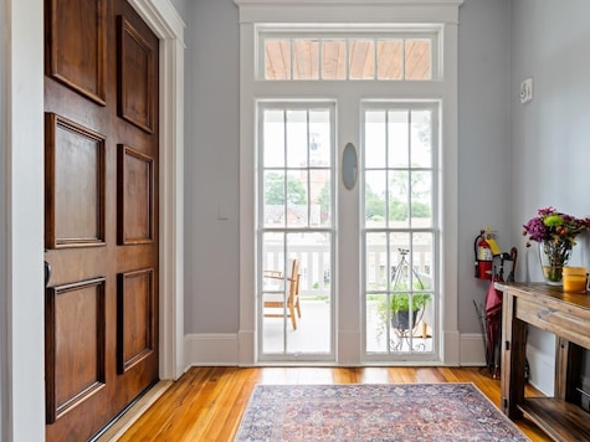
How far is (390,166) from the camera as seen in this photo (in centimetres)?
301

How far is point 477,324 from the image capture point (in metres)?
2.89

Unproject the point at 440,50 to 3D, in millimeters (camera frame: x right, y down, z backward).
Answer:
(1104, -1292, -2975)

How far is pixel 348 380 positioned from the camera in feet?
8.72

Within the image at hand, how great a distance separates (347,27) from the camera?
3.00 meters

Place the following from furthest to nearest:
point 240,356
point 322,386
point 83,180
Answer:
1. point 240,356
2. point 322,386
3. point 83,180

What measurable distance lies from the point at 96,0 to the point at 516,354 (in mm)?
2719

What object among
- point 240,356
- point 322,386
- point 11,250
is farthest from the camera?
point 240,356

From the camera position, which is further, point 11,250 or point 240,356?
point 240,356

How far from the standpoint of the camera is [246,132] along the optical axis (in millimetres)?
3004

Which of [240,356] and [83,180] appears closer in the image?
[83,180]

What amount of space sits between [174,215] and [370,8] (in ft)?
6.77

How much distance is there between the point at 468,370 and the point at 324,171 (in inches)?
70.9

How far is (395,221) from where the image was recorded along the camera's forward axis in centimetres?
302

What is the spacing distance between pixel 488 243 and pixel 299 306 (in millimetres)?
1478

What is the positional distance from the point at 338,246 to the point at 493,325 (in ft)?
4.04

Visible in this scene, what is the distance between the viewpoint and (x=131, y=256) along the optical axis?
2316 millimetres

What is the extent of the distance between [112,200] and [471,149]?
243cm

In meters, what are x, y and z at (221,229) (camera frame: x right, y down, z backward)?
(-0.54, 0.06, -3.02)

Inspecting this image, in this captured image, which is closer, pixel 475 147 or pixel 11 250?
pixel 11 250

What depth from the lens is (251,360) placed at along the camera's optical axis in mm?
2976

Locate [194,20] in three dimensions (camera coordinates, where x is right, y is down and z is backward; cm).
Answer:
(-74, -148, -305)

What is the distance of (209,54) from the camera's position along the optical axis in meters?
3.04
